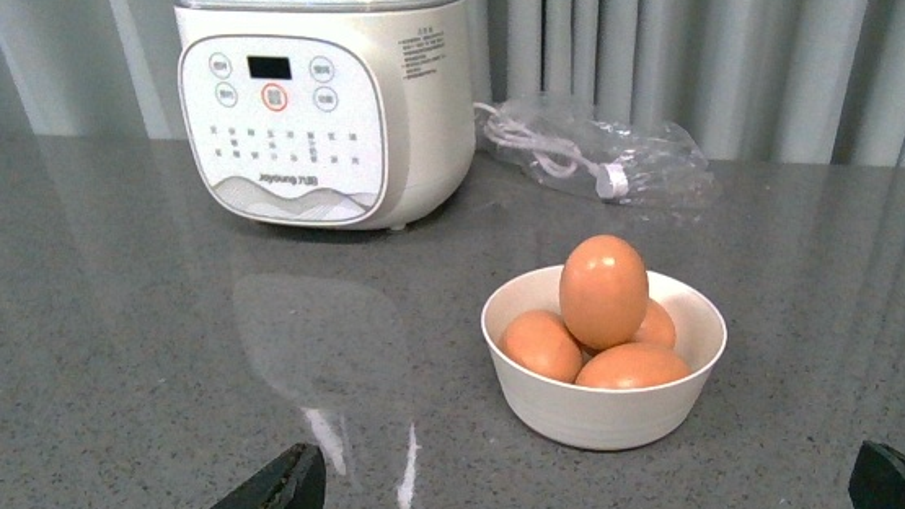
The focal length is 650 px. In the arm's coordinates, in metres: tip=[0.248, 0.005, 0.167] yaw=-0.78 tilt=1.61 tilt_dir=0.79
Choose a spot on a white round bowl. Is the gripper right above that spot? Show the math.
White round bowl: at (600, 416)
Where the gripper would land: below the picture
Error right in the picture ≈ 0.023 m
Error up in the picture ≈ 0.152 m
Picture right, in the arm's axes = (cos(yaw), sin(yaw)) = (cos(-0.78), sin(-0.78)) = (0.711, -0.703)
Picture up, in the arm's axes = (-sin(yaw), cos(yaw)) = (0.703, 0.711)
Move = error right · picture right + error up · picture up = 0.023 · (0.711, -0.703) + 0.152 · (0.703, 0.711) = (0.123, 0.092) m
Goal = tip + move = (0.248, 0.005) + (0.123, 0.092) = (0.371, 0.097) m
Length of the move = √(0.123² + 0.092²) = 0.154 m
Lined up (within 0.02 m)? 0.154 ≥ 0.02, so no
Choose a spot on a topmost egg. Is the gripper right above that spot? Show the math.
Topmost egg: at (604, 289)
Where the gripper would land: below the picture
Error right in the picture ≈ 0.026 m
Error up in the picture ≈ 0.189 m
Picture right, in the arm's axes = (cos(yaw), sin(yaw)) = (cos(-0.78), sin(-0.78)) = (0.711, -0.703)
Picture up, in the arm's axes = (-sin(yaw), cos(yaw)) = (0.703, 0.711)
Move = error right · picture right + error up · picture up = 0.026 · (0.711, -0.703) + 0.189 · (0.703, 0.711) = (0.151, 0.116) m
Goal = tip + move = (0.248, 0.005) + (0.151, 0.116) = (0.399, 0.121) m
Length of the move = √(0.151² + 0.116²) = 0.190 m
Lined up (within 0.02 m)? 0.190 ≥ 0.02, so no
